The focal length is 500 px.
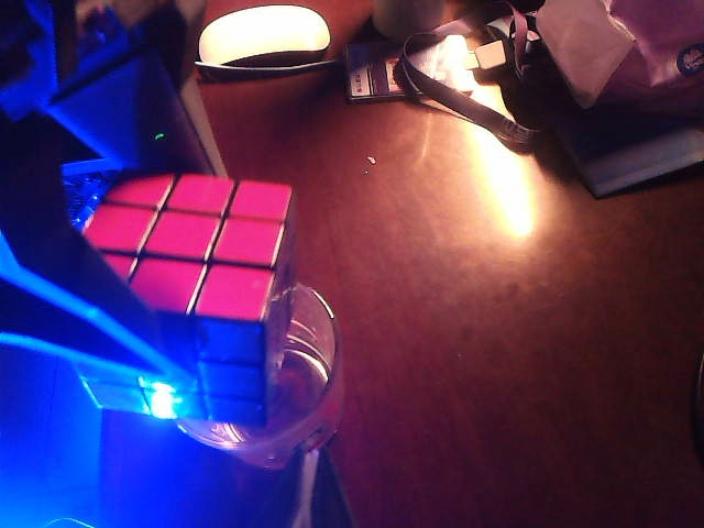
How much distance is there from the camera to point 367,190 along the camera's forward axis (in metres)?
0.373

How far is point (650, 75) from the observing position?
1.146 ft

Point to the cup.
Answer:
(303, 386)

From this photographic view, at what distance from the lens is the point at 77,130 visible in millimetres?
161

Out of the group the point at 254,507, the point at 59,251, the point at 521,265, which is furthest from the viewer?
the point at 521,265

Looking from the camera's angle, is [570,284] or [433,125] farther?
[433,125]

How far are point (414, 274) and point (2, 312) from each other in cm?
25.6

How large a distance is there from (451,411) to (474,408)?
1.4cm

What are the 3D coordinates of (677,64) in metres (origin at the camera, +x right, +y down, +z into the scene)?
(0.224, -0.139, 0.352)

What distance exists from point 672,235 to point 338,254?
23.3 cm

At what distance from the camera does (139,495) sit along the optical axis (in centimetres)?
27.7

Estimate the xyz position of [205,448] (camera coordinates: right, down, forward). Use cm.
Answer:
(-8.8, 10.7, 28.8)

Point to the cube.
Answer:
(198, 264)

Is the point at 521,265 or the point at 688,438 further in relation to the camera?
the point at 521,265

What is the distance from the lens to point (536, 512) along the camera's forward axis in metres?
0.271

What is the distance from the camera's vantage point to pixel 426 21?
0.429m

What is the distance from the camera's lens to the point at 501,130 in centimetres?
39.5

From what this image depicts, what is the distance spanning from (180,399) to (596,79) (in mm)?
347

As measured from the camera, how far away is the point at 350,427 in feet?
0.962
